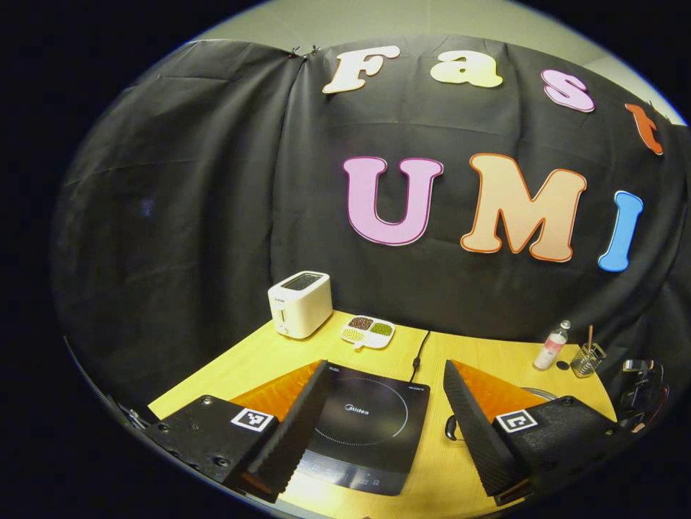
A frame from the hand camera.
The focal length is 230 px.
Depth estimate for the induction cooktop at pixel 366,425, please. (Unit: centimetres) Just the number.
30.7
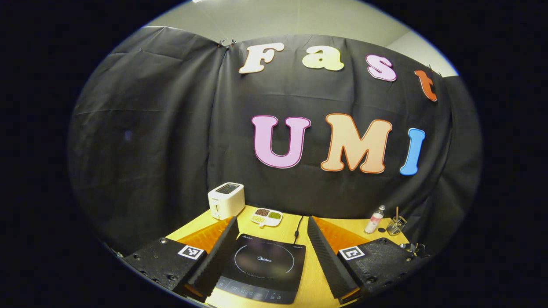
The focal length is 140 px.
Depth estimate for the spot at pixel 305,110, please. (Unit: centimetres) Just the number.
70.2
